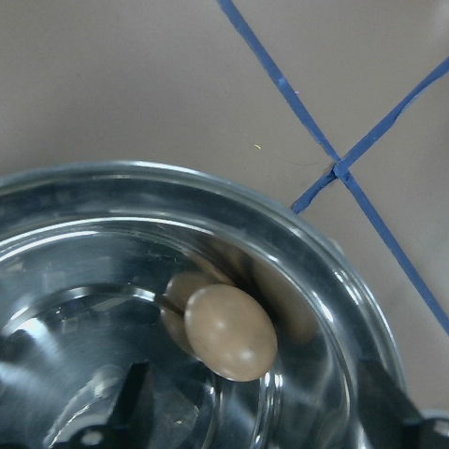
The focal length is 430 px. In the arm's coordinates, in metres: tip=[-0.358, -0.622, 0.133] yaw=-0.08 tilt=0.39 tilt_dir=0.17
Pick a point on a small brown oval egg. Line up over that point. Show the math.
Small brown oval egg: pixel (231, 334)
Spot straight below the gripper: (197, 337)
Gap right in the image ~ 0.016 m
Gap up in the image ~ 0.001 m
Image right, in the arm's axes = (cos(yaw), sin(yaw)) = (cos(-0.08), sin(-0.08)) = (0.997, -0.080)
Image up, in the arm's axes = (-sin(yaw), cos(yaw)) = (0.080, 0.997)
Move = gap right * image right + gap up * image up = 0.016 * (0.997, -0.080) + 0.001 * (0.080, 0.997) = (0.016, 0.000) m
Target = tip + move = (-0.358, -0.622) + (0.016, 0.000) = (-0.342, -0.622) m
Distance to move = sqrt(0.016**2 + 0.000**2) = 0.016 m
Lined up before the move (within 0.02 m)? 0.016 < 0.02, so yes
